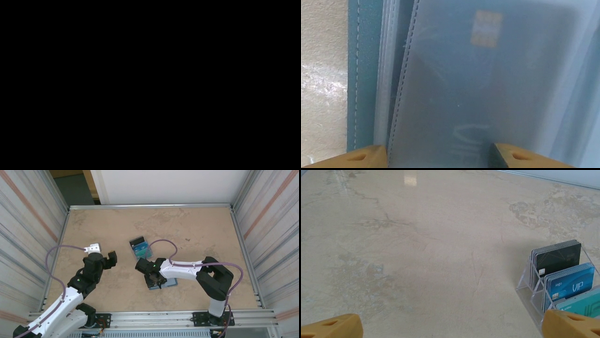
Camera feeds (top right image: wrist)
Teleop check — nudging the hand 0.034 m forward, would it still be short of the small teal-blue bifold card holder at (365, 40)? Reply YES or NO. NO
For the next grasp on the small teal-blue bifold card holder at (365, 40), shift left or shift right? Left
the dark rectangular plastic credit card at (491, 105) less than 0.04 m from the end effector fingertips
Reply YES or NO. YES
